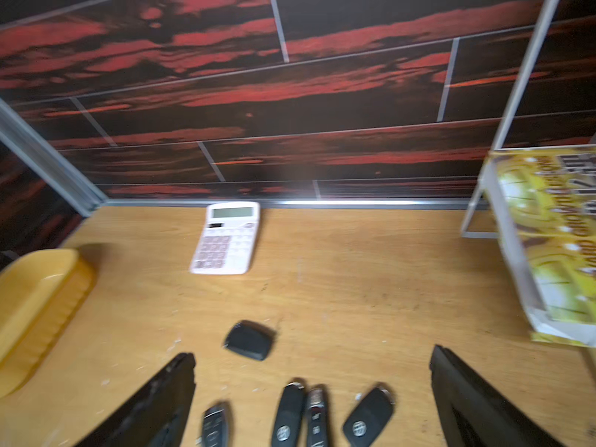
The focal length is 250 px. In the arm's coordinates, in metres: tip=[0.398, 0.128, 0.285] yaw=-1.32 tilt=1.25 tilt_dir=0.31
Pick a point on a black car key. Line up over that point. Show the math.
Black car key: at (366, 422)
Spot straight below the gripper: below the picture
Error right in the picture ≈ 0.020 m
Error up in the picture ≈ 0.019 m
Picture right, in the arm's axes = (cos(yaw), sin(yaw)) = (cos(-1.32), sin(-1.32)) = (0.248, -0.969)
Picture up, in the arm's axes = (-sin(yaw), cos(yaw)) = (0.969, 0.248)
Move = error right · picture right + error up · picture up = 0.020 · (0.248, -0.969) + 0.019 · (0.969, 0.248) = (0.023, -0.015) m
New position = tip + move = (0.398, 0.128) + (0.023, -0.015) = (0.421, 0.113) m
Length of the move = √(0.023² + (-0.015)²) = 0.027 m
Lined up before the move (within 0.02 m)? 0.027 ≥ 0.02, so no
